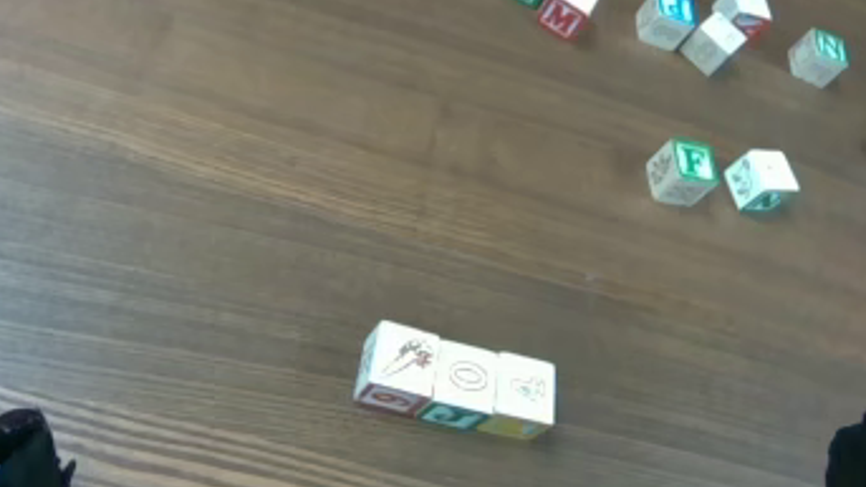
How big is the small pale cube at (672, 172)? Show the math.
Physical size: about 4.1 cm
Edge pixels: (647, 172), (715, 172)
Size in pixels = 715 - 647 = 68 px
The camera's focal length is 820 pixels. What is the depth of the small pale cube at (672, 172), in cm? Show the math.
Distance = focal length * physical size / size in pixels = 820 * 4.1 / 68 = 49.4 cm
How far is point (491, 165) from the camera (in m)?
0.486
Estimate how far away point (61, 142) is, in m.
0.396
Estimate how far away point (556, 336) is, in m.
0.438
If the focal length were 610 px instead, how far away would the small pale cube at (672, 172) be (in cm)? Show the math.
Distance = focal length * physical size / size in pixels = 610 * 4.1 / 68 = 36.8 cm
